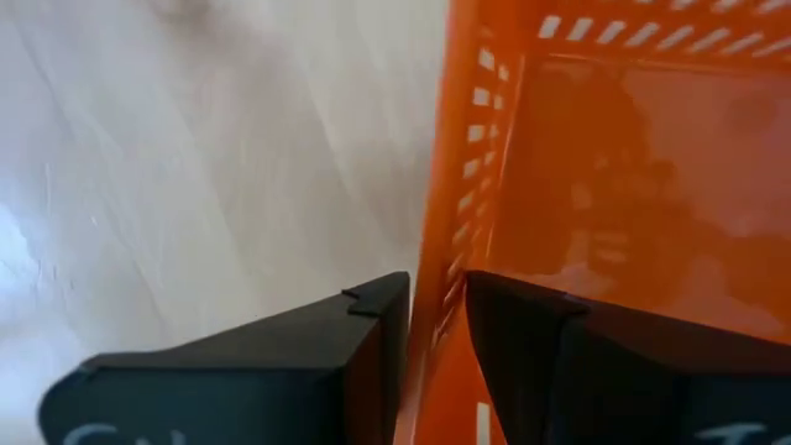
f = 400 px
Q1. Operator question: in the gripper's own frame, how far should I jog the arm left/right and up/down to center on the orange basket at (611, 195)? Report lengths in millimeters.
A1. Move the gripper 56 mm to the right and 22 mm up.

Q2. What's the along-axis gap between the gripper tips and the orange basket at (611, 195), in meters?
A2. Around 0.023 m forward.

